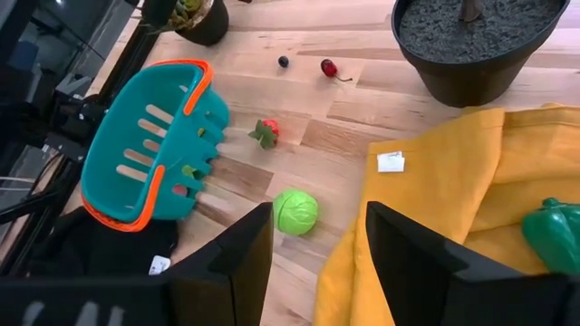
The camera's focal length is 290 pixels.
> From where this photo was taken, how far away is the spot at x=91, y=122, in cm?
59.0
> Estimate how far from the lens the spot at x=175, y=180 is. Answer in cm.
36.9
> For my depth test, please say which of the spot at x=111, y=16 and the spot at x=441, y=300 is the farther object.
spot at x=111, y=16
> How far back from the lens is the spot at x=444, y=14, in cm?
25.6
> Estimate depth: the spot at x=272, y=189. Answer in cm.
37.2
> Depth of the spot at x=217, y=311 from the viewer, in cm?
5.3
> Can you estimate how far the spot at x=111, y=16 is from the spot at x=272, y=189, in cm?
368.5
